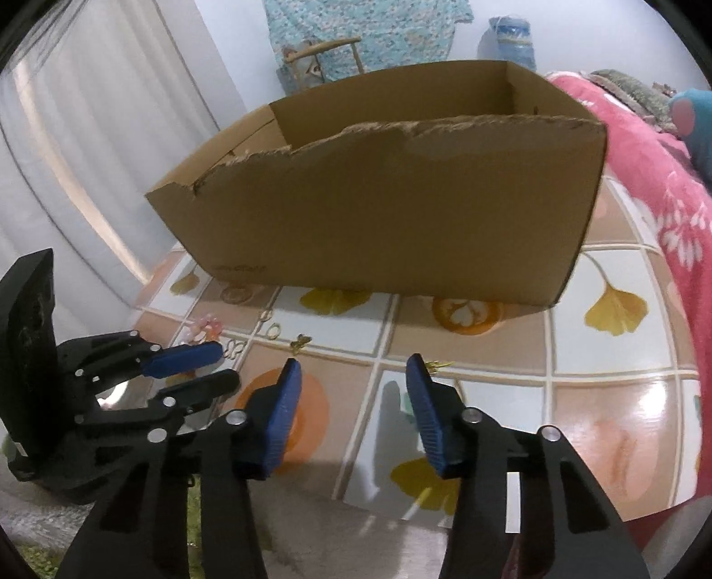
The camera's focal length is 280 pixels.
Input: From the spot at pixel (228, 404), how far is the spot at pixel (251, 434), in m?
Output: about 0.106 m
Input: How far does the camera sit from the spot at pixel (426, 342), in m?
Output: about 0.152 m
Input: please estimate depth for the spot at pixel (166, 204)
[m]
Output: about 0.168 m
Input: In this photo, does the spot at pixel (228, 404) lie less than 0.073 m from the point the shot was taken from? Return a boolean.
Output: false
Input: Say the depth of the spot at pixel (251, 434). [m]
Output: about 0.071 m
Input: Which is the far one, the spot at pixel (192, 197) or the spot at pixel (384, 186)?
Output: the spot at pixel (192, 197)
